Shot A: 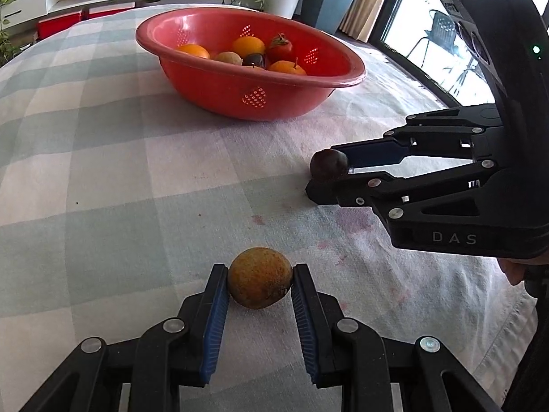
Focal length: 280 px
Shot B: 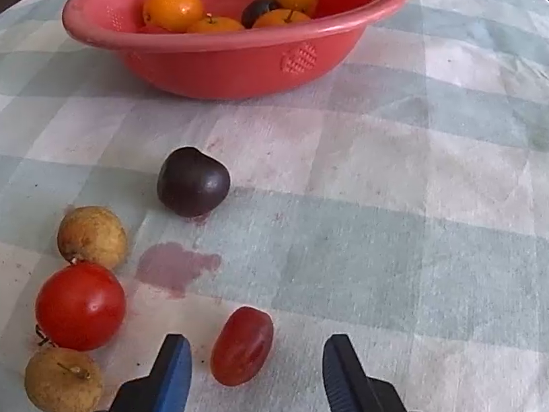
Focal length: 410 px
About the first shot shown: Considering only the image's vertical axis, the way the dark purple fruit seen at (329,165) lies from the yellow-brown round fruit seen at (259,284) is up.
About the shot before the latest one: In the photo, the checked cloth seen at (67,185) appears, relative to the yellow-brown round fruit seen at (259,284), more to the left.
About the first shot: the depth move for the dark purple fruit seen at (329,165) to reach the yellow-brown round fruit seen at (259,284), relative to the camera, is closer
